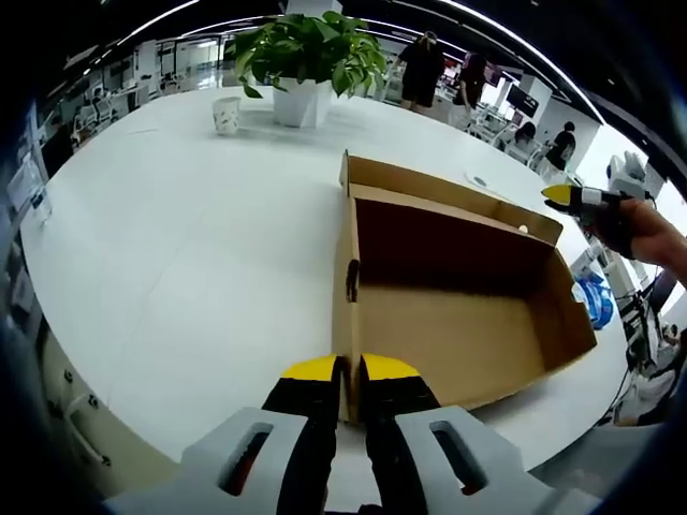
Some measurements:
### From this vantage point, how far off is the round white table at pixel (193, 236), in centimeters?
22.2 cm

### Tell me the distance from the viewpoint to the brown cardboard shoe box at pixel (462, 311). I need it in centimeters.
21.0 cm

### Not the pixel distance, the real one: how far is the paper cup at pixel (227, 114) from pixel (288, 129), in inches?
6.0 in

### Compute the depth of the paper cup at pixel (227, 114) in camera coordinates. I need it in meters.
0.358 m

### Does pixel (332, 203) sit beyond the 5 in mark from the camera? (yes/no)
yes

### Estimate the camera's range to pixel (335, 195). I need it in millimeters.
315 mm

